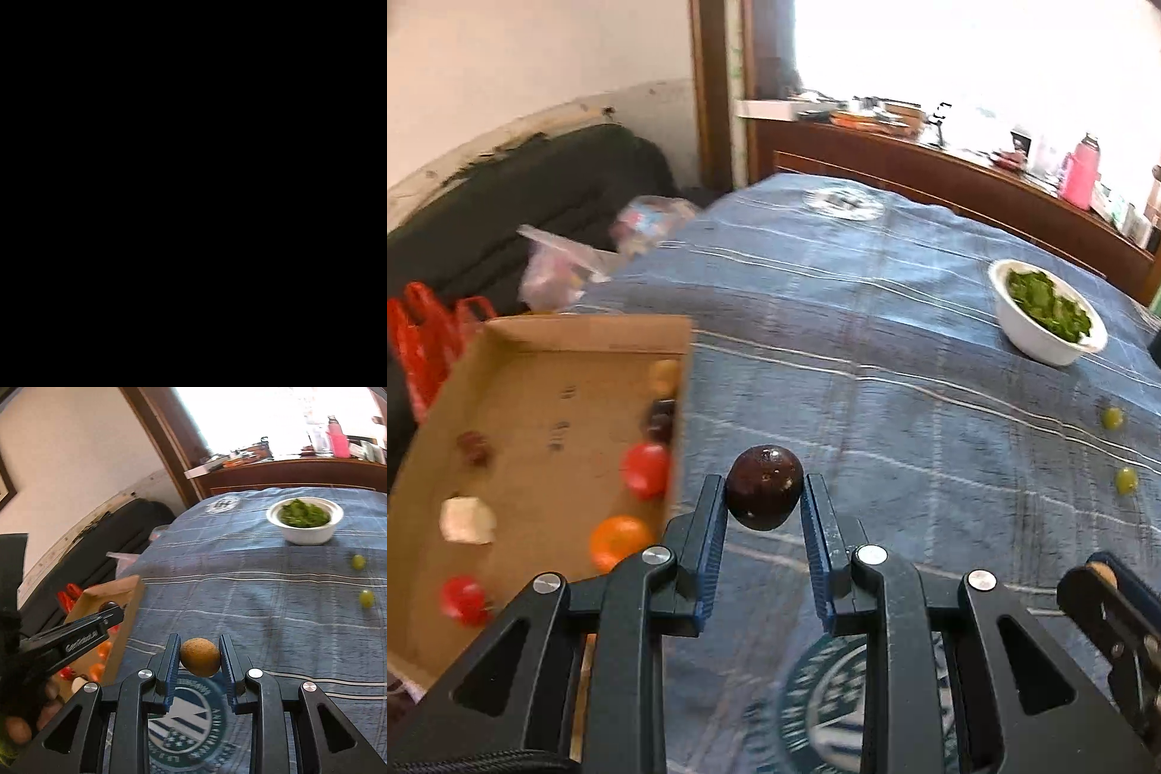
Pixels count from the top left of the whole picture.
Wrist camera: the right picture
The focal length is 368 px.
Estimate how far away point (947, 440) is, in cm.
24.7
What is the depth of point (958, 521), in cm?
20.6
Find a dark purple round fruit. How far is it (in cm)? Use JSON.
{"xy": [762, 487], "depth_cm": 11.0}
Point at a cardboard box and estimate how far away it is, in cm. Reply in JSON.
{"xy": [544, 382], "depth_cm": 27.1}
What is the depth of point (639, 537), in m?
0.178
